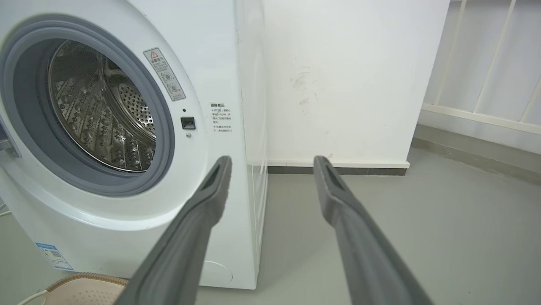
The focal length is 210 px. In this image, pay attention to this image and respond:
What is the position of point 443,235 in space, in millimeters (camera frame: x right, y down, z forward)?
(600, 295, 693)

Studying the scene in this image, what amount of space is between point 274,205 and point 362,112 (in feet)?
1.815

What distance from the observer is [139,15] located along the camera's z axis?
283 millimetres

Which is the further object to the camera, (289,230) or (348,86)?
(348,86)

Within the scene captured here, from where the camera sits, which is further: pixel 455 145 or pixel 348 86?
pixel 455 145

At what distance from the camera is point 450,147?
1134mm

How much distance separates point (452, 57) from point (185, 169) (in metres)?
1.568

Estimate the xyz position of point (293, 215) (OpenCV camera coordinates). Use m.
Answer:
(0.093, 0.258, 0.817)

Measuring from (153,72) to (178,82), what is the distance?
43 mm

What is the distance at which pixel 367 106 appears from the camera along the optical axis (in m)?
0.893

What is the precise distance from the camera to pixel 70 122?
577 mm

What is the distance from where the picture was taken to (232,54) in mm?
289

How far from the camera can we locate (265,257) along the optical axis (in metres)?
0.658

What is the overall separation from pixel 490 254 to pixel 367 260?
0.912 m

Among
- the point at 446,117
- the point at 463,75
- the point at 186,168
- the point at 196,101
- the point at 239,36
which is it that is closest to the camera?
the point at 239,36

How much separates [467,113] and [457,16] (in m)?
0.548

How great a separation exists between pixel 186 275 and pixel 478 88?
167.9 cm

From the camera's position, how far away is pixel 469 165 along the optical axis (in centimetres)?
106.7

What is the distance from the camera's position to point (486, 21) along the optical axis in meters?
1.019

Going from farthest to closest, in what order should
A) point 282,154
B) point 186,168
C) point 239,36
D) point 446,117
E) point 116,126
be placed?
point 446,117 → point 282,154 → point 116,126 → point 186,168 → point 239,36

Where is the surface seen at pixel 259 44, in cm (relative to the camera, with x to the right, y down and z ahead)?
(-2.5, -27.2, 53.4)

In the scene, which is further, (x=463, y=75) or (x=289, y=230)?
(x=463, y=75)

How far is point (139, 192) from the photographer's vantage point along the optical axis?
443mm
